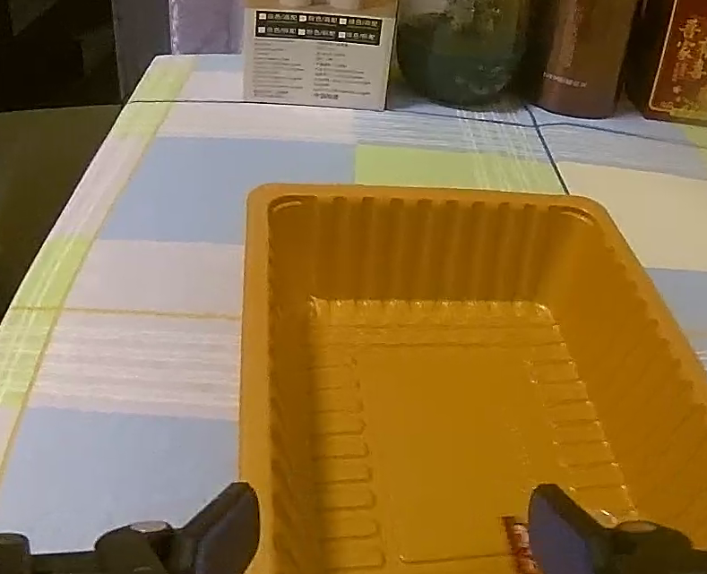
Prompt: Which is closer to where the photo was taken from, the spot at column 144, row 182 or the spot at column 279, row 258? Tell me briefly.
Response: I'd say the spot at column 279, row 258.

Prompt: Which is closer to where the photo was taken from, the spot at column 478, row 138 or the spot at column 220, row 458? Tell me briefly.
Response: I'd say the spot at column 220, row 458.

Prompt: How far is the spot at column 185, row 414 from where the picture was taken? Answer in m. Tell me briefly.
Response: The depth is 0.329 m.

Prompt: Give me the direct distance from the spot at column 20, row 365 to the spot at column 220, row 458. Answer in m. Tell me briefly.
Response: About 0.137 m.

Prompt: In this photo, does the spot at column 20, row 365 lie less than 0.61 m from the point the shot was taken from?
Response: Yep.

